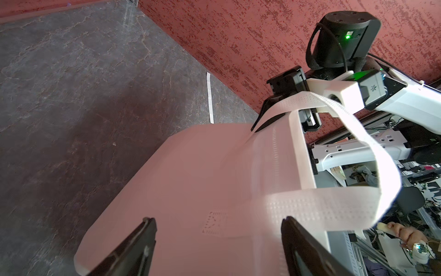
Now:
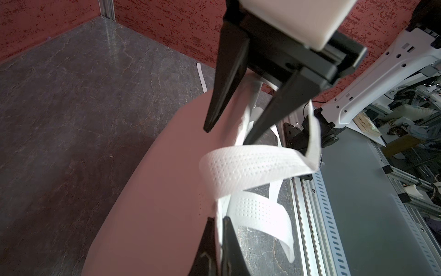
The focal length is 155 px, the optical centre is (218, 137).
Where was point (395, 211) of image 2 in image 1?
[344, 247]
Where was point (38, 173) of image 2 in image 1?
[40, 145]
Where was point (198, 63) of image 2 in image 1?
[208, 73]
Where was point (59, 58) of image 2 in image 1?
[78, 31]
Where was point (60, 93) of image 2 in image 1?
[74, 67]
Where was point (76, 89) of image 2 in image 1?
[90, 67]
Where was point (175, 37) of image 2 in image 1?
[192, 41]
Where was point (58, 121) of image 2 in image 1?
[67, 96]
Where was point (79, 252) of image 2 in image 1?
[69, 233]
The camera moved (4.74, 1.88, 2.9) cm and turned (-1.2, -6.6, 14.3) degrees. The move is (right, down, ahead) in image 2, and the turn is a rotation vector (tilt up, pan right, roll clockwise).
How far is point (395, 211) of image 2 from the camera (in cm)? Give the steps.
In image 1: (344, 247)
Lens distortion: small, but non-square pixels can throw off triangulation
Depth by eye ≈ 53.3 cm
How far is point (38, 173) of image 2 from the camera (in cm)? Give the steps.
In image 1: (40, 145)
Lens distortion: small
With the camera's turn undone = (40, 145) rotated by (1.2, 6.6, -14.3) degrees = (83, 178)
Shift in x = 83 − 38 = 45 px
Pixels from centre = 83 − 218 = -135 px
Depth = (focal length × move right − pixels from centre × move ahead) / shift = (155 × 4.74 − (-135) × 2.9) / 45 = (734.7 − (-391.5)) / 45 = 1126.2 / 45 = 25.0 cm
